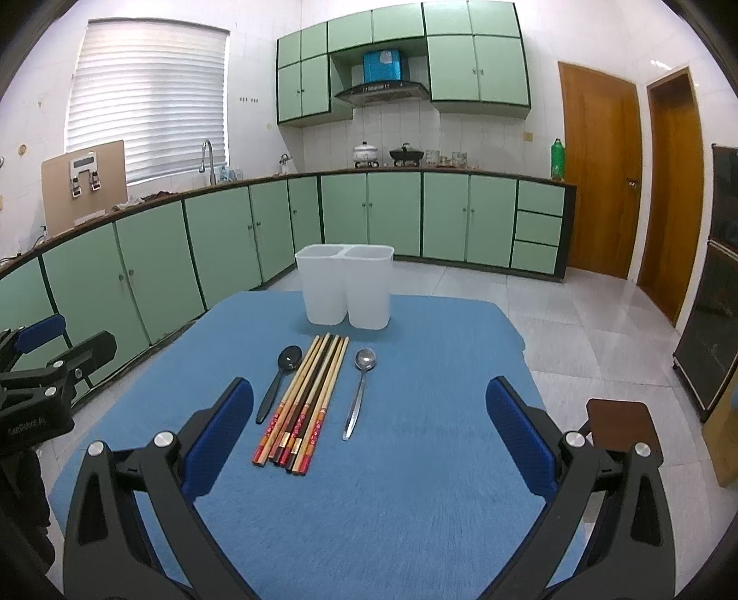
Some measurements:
### For this image, is the point at [476, 361] less than 0.2 meters away from the camera? Return a boolean.
false

### Work out whether the point at [598, 247] or the point at [183, 222] is the more distant one.
the point at [598, 247]

### How far does the camera sit from the point at [432, 112] in metres?
2.11 meters

